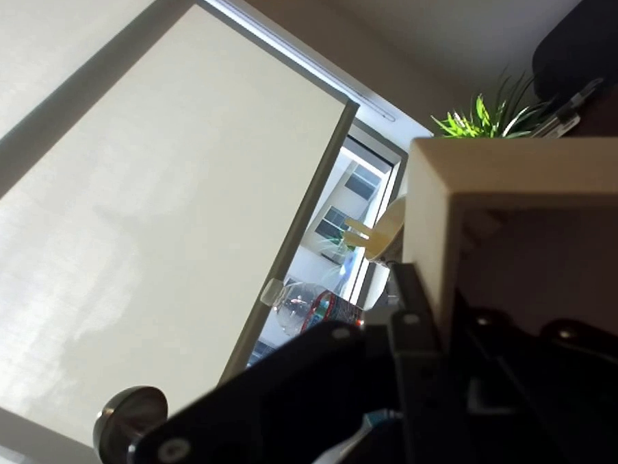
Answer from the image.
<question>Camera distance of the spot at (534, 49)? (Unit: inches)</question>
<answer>71.7 in</answer>
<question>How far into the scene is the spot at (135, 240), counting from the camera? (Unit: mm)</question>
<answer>1359 mm</answer>
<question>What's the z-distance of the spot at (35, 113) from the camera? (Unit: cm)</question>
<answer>140.0 cm</answer>
